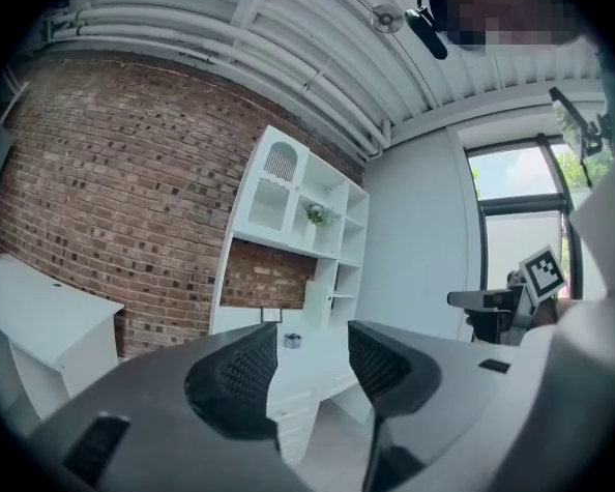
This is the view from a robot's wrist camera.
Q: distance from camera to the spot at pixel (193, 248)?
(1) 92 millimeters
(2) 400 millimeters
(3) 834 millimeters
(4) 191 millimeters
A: 3
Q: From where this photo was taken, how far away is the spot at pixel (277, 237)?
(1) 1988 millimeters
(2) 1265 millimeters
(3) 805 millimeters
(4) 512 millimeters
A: 3
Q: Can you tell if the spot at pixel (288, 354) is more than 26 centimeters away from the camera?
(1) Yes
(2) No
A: 1
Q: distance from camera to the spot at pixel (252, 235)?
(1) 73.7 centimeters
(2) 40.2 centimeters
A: 1
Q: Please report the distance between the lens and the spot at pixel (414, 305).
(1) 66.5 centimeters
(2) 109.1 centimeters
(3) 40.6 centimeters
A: 2
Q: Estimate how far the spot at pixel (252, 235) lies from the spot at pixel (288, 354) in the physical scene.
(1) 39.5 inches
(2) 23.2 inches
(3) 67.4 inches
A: 2
